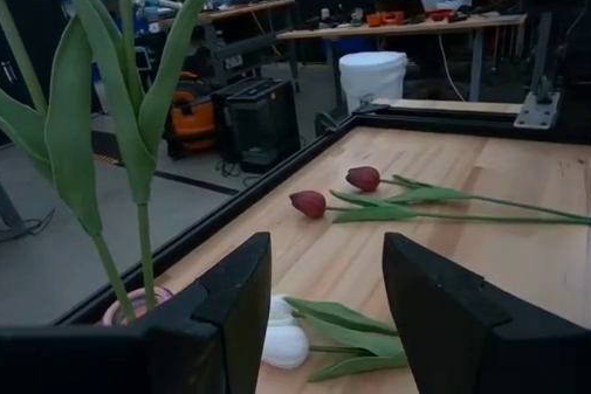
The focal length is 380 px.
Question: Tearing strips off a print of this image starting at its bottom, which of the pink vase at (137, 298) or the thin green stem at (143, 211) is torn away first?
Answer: The pink vase.

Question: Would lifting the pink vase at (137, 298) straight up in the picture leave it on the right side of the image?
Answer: No.

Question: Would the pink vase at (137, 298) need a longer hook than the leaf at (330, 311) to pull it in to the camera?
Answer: No.

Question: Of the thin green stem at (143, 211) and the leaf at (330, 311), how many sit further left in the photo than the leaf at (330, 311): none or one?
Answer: One.

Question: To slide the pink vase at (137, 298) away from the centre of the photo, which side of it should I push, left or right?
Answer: Right.

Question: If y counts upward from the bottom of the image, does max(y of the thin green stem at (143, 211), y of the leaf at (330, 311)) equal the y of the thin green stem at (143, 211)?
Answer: Yes.

